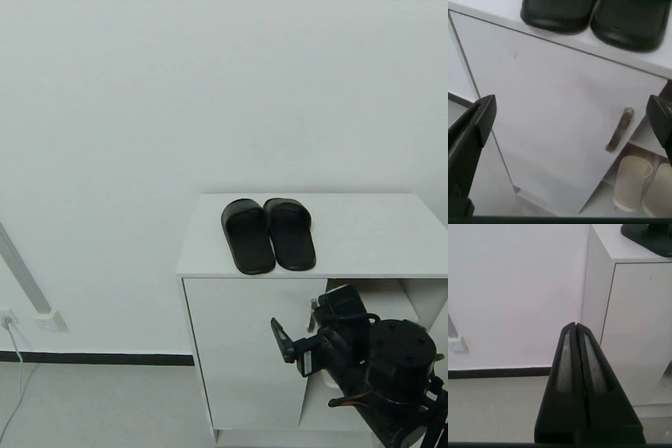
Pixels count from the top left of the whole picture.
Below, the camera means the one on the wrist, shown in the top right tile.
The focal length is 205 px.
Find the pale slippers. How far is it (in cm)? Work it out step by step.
Position in the image: (634, 183)
Opposite edges: (620, 208), (639, 157)
Size in the image = sqrt((639 - 620)^2 + (208 - 157)^2) = 54 px
True size: about 15.2 cm
Distance = focal length * true size / size in the image = 205 * 15.2 / 54 = 57.7 cm
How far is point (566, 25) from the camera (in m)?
0.205
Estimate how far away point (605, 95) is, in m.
0.249
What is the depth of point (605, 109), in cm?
26.7
